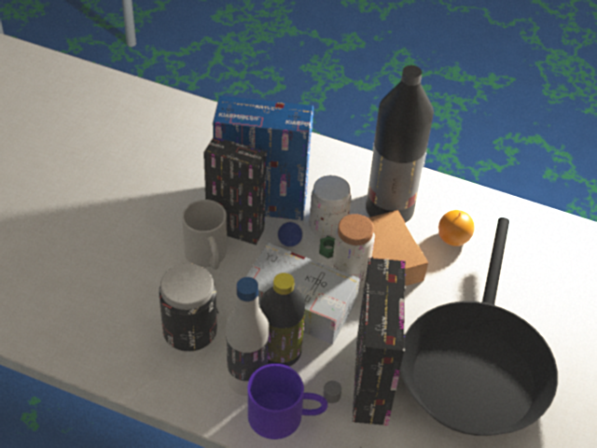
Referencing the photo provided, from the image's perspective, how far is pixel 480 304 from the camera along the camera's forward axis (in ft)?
5.195

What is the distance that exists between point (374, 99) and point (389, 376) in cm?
164.2

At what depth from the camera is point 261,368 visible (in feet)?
4.751

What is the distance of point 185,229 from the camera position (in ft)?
5.307

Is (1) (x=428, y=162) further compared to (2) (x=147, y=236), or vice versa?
(1) (x=428, y=162)

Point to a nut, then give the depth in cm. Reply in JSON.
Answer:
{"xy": [326, 243], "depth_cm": 170.1}

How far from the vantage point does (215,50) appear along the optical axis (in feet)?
9.960

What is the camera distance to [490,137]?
9.287 ft

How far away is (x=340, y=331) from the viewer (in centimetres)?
159.0

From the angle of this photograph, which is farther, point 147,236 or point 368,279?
point 147,236

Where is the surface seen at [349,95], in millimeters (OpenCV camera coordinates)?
(149, -375, 2925)

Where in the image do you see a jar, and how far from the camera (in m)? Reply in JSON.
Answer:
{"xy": [328, 204], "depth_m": 1.652}

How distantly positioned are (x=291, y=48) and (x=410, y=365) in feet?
5.612

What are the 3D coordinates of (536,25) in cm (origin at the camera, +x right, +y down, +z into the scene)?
(75.9, -63.1, 318.5)

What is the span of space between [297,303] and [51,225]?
1.666 feet

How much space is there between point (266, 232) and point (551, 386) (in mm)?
540

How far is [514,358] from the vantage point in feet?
5.133

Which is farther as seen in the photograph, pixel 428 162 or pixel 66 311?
pixel 428 162

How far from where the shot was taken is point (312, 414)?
1.464 metres
